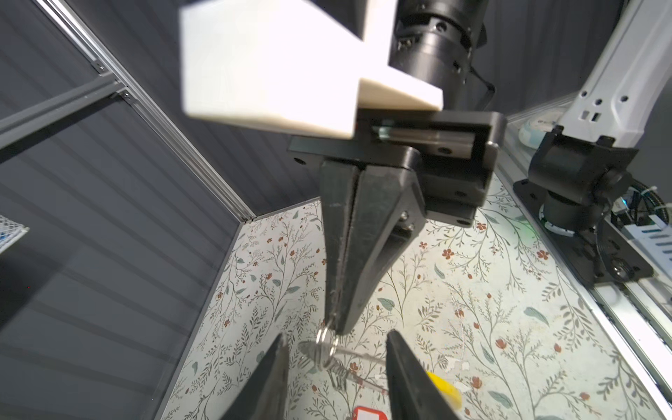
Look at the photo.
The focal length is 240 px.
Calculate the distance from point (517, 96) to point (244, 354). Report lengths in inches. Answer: It's about 31.2in.
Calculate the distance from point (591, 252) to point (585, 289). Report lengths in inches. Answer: It's about 1.9in.
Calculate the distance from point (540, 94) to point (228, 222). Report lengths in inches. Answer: It's about 35.7in.
